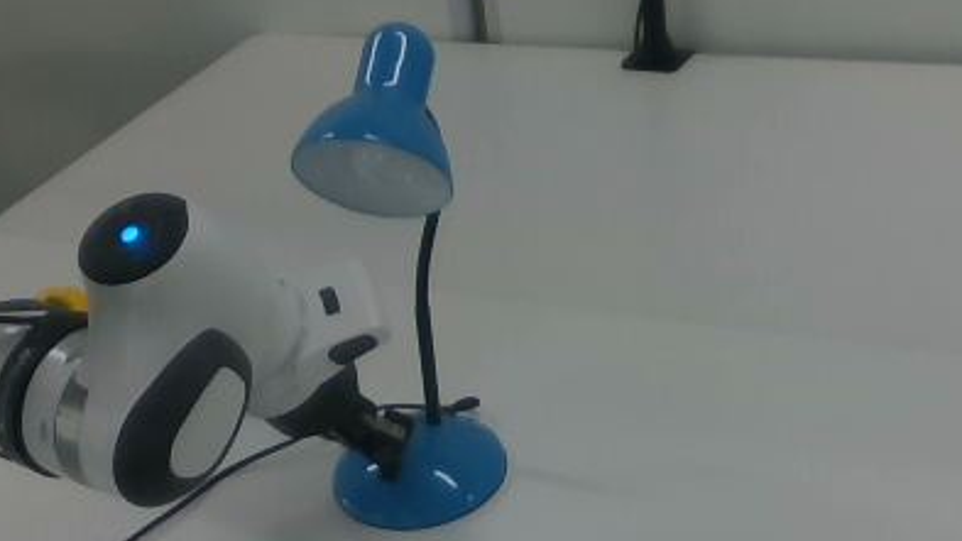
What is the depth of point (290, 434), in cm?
102.8
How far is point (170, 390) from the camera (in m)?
0.85
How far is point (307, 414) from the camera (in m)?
1.00
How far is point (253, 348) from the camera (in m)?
0.92
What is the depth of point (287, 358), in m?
0.94
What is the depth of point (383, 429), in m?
1.05
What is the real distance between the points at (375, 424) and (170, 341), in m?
0.23
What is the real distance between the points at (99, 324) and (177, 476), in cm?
9.9
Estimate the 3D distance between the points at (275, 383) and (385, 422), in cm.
12.4
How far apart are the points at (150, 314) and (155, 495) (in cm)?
10.8
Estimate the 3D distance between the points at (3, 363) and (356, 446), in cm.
28.0
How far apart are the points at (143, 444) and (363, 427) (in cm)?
22.5
